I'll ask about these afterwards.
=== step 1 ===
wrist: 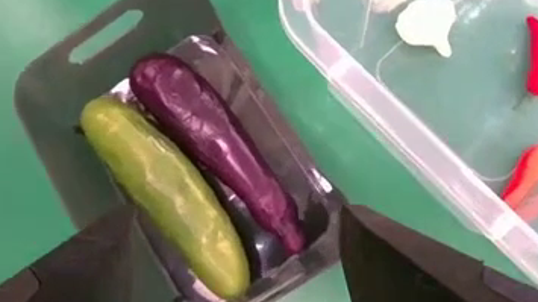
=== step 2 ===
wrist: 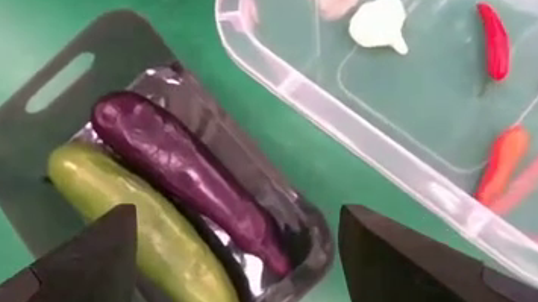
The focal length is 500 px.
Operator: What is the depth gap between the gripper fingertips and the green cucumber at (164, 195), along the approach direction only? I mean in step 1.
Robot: The green cucumber at (164, 195) is 19.1 centimeters ahead.
